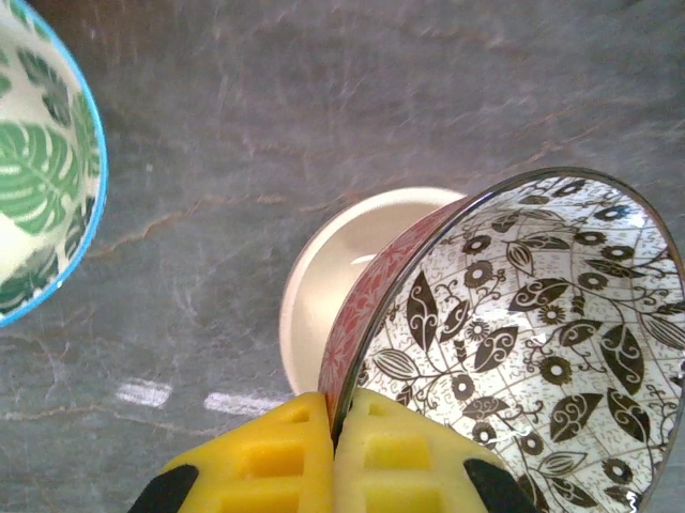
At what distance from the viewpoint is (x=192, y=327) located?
0.716ft

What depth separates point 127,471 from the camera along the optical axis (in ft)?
0.716

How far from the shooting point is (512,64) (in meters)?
0.239

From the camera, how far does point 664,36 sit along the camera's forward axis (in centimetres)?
25.6

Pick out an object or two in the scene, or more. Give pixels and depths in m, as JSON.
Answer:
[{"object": "plain cream bowl", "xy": [332, 267], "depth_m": 0.214}, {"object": "green-leaf bowl", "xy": [37, 192], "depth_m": 0.172}, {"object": "patterned bowl", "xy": [524, 353], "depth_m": 0.150}, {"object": "bench", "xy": [321, 96], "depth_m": 0.221}]

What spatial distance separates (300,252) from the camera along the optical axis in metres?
0.225

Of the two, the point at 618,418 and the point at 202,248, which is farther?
the point at 202,248

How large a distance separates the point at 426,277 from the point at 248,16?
16.6cm

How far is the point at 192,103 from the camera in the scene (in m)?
0.209

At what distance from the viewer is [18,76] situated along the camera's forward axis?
15.8 cm

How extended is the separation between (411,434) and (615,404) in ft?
0.341

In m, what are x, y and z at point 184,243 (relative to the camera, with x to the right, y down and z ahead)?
(-0.078, -0.007, 0.214)

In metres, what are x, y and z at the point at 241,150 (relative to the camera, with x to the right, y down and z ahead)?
(-0.049, -0.055, 0.216)

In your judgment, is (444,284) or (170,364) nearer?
(444,284)

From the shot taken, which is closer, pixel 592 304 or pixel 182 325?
pixel 592 304

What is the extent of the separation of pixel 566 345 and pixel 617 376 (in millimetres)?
17

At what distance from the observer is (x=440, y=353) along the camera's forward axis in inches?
5.79

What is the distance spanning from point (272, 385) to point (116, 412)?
0.080m
